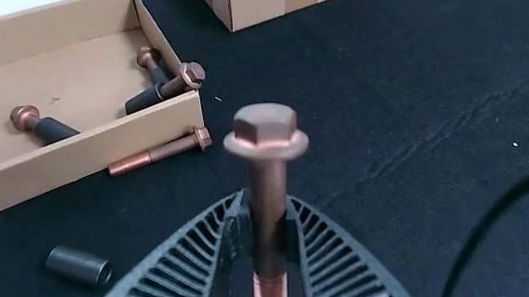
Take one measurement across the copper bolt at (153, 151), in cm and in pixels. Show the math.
True size ≈ 7.3 cm
Opposite edges: (110, 165), (209, 135)
Size in pixels = sqrt((209 - 110)^2 + (165 - 135)^2) = 103 px
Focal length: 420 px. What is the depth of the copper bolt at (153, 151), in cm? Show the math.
Depth = focal length * true size / size in pixels = 420 * 7.3 / 103 = 29.8 cm
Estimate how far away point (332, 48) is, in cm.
40.2
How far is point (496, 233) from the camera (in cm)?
29.7
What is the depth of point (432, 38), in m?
0.419
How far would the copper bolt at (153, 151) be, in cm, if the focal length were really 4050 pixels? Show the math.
Depth = focal length * true size / size in pixels = 4050 * 7.3 / 103 = 287.0 cm
